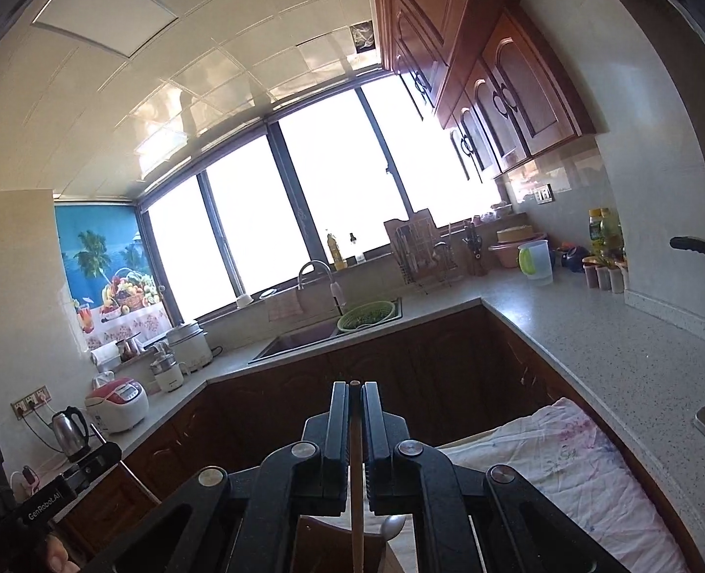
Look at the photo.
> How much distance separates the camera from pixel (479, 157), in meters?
1.29
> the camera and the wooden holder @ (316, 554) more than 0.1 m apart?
Yes.
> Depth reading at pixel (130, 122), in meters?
1.13
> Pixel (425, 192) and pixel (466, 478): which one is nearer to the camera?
pixel (466, 478)
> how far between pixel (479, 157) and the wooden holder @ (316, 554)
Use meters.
1.55
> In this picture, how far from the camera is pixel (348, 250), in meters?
1.85
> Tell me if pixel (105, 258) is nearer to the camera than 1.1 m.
No.
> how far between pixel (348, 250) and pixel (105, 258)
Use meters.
1.74
